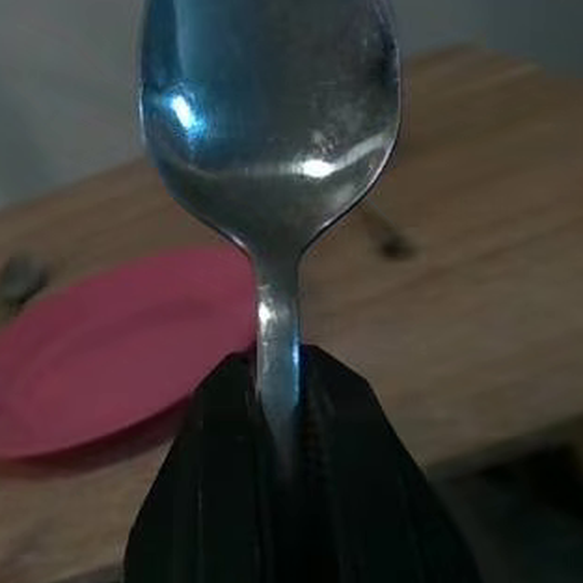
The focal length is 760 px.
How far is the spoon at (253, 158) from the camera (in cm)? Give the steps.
Physical size ~ 3.8 cm
Edge pixels: (151, 158), (390, 158)
Size in pixels = 390 - 151 = 239 px
Distance from the camera = focal length * physical size / size in pixels = 760 * 3.8 / 239 = 12.1 cm
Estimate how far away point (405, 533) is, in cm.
7.0
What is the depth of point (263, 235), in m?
0.12
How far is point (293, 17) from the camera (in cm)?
12.0
